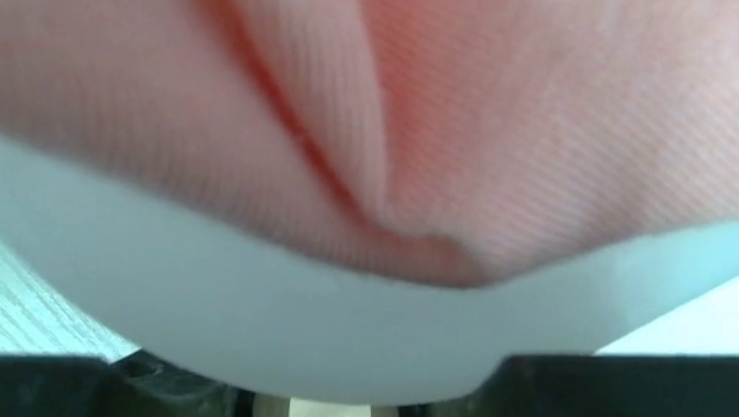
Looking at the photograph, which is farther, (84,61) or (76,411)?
(84,61)

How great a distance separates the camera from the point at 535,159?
2.39 inches

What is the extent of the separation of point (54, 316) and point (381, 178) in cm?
12.5

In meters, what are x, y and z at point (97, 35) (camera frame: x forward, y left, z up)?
(0.057, 0.026, 0.016)

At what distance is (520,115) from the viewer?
60mm

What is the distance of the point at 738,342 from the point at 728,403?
0.706 feet

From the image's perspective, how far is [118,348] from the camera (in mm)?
160

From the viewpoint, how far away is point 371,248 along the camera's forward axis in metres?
0.06

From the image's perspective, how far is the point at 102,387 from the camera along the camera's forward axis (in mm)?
39

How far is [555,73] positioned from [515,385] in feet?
0.11

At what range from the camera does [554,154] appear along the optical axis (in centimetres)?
6.1

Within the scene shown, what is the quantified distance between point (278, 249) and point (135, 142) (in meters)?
0.02

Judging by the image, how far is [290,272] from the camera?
6.3 cm

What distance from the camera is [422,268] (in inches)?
2.46

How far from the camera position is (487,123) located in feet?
0.20

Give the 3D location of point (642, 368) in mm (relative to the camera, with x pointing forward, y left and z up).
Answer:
(35, -15, -9)

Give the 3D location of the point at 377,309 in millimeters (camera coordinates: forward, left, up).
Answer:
(65, -1, -10)
